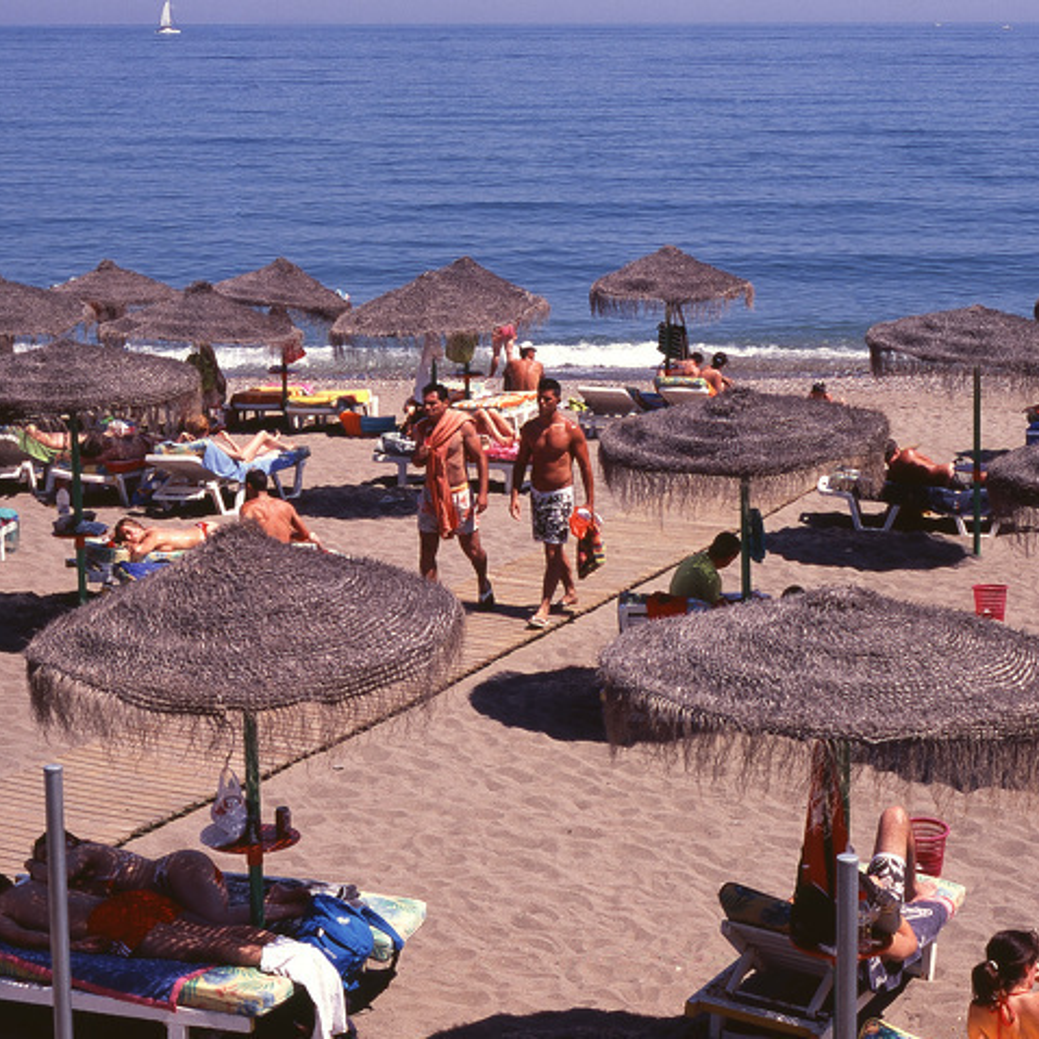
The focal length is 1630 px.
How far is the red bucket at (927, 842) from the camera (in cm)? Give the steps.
Opposite edges: (930, 816), (931, 876)
True size ≈ 24.7 cm
Size in pixels = √((931 − 930)² + (876 − 816)²) = 60 px
Distance from the camera = focal length × true size ÷ size in pixels = 1630 × 24.7 ÷ 60 = 671.0 cm
